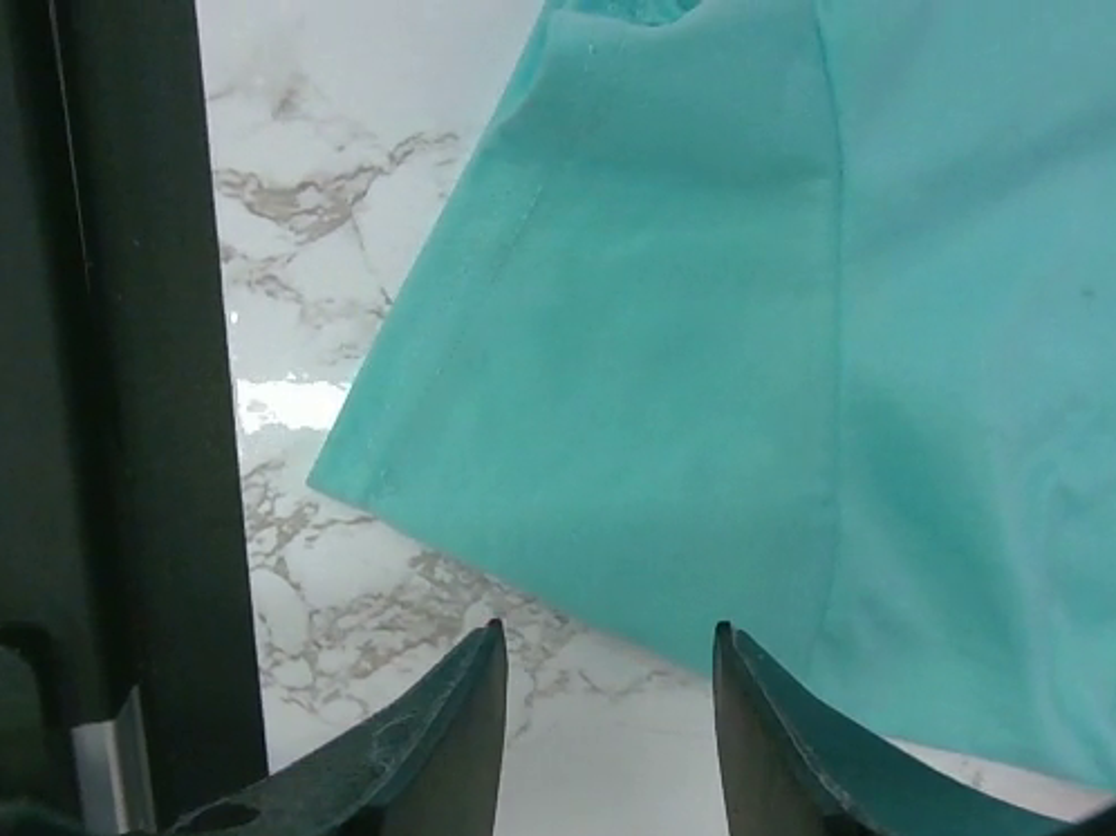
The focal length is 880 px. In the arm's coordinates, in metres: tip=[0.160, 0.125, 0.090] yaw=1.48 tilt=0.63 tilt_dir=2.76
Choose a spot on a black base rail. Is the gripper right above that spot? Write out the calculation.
Black base rail: pixel (133, 337)
Spot straight below the gripper: (545, 538)
Gap right in the picture ~ -0.091 m
Gap up in the picture ~ 0.052 m
Picture right, in the arm's axes = (cos(yaw), sin(yaw)) = (cos(1.48), sin(1.48)) = (0.091, 0.996)
Picture up, in the arm's axes = (-sin(yaw), cos(yaw)) = (-0.996, 0.091)
Move = gap right * picture right + gap up * picture up = -0.091 * (0.091, 0.996) + 0.052 * (-0.996, 0.091) = (-0.060, -0.086) m
Target = tip + move = (0.160, 0.125) + (-0.060, -0.086) = (0.100, 0.039) m
Length of the move = sqrt((-0.060)**2 + (-0.086)**2) = 0.105 m
Lined up (within 0.02 m)? 0.105 >= 0.02, so no
